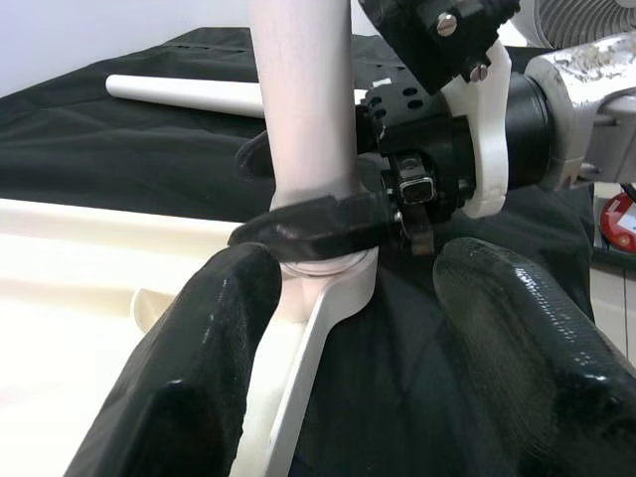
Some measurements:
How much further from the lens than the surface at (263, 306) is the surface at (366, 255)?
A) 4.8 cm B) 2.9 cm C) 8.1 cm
C

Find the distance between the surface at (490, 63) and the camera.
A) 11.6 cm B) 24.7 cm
A

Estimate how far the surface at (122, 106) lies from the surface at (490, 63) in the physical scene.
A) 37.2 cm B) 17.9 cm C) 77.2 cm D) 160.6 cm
A

